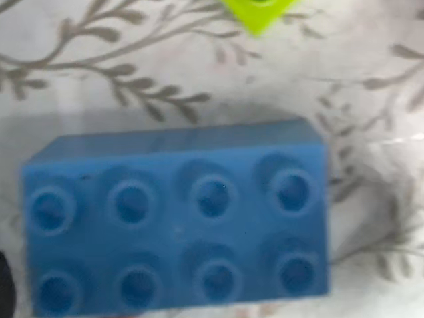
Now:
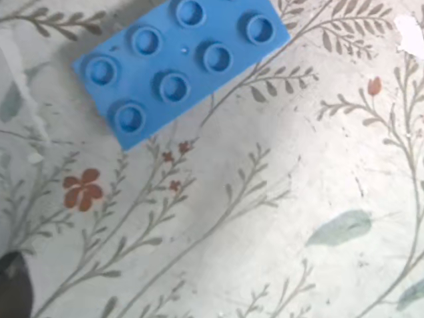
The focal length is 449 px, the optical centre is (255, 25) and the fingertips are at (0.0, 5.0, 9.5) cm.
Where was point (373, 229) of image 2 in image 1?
out of view
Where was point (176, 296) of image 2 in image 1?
out of view
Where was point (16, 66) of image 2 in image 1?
[73, 133]
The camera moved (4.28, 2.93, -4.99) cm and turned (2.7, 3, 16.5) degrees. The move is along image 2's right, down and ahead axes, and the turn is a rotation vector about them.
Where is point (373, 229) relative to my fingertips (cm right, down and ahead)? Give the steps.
Same point in image 1: out of view, so can't triangulate
Depth ≈ 16.8 cm
Right of the camera ≈ 4.4 cm
Down from the camera ≈ 7.2 cm
From the fingertips = (right, down, depth) - fingertips = (4.4, 7.2, 16.8) - (0.0, 5.0, 9.5) = (4.4, 2.2, 7.3) cm
Between the fingers? no
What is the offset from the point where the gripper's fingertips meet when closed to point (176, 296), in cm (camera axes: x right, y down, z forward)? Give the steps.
Same point in image 1: out of view, so can't triangulate
Depth ≈ 16.1 cm
Right of the camera ≈ -2.8 cm
Down from the camera ≈ 9.1 cm
From the fingertips = (right, down, depth) - fingertips = (-2.8, 9.1, 16.1) - (0.0, 5.0, 9.5) = (-2.8, 4.1, 6.6) cm
Between the fingers? no
